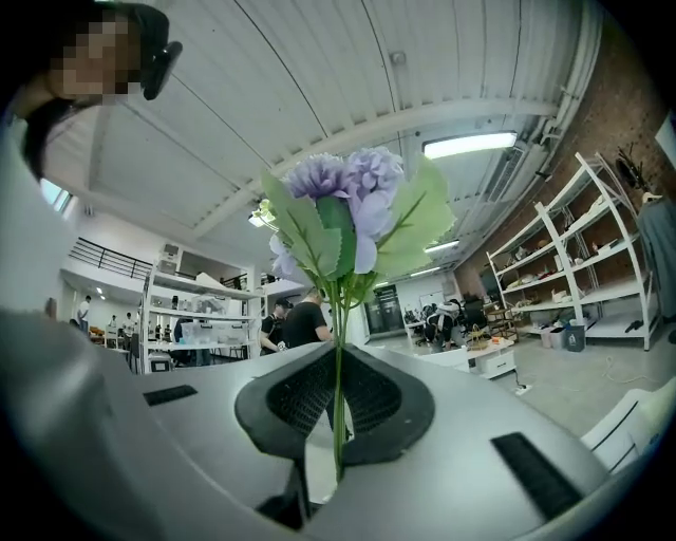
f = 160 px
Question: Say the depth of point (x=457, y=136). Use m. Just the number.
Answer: 1.08

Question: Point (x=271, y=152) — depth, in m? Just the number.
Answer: 1.43

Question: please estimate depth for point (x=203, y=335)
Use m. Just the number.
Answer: 1.69

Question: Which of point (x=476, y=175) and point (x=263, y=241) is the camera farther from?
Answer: point (x=263, y=241)

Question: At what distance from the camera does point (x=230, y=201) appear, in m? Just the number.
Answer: 1.82

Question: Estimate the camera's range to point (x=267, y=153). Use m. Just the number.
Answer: 1.43

